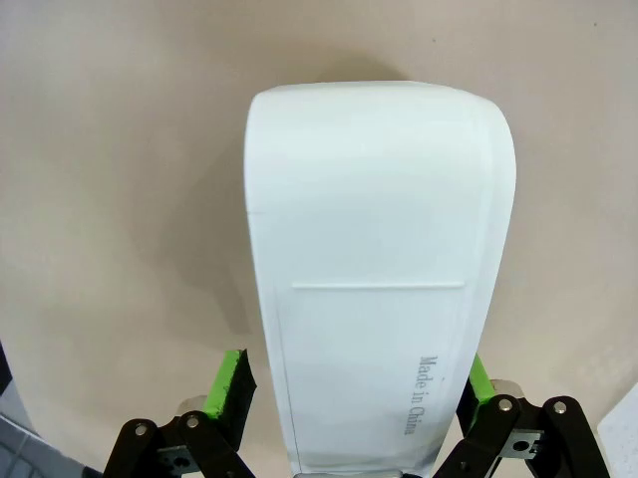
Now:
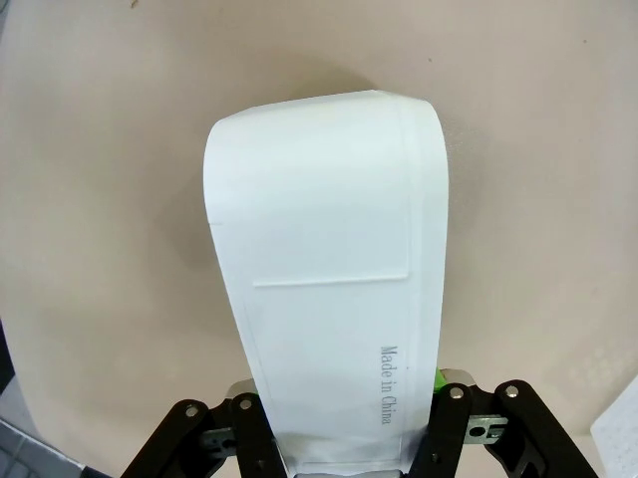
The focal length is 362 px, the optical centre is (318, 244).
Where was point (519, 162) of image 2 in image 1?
[529, 150]
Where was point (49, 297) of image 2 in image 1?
[41, 294]
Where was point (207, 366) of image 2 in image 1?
[203, 365]
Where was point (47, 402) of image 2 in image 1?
[43, 401]
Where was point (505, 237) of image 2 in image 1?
[515, 229]
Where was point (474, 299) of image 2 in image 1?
hidden
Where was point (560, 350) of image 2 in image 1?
[569, 347]
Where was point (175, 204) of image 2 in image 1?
[166, 196]
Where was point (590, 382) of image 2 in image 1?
[598, 380]
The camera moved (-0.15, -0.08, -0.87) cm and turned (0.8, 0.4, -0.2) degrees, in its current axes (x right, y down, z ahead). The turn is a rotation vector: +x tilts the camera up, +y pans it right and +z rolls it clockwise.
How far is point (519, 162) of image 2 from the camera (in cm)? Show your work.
Match in image 1: (529, 150)
Lens distortion: too large to triangulate
Estimated depth ≈ 13.4 cm
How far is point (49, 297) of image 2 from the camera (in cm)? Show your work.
Match in image 1: (41, 294)
Lens distortion: too large to triangulate
Estimated depth ≈ 16.8 cm
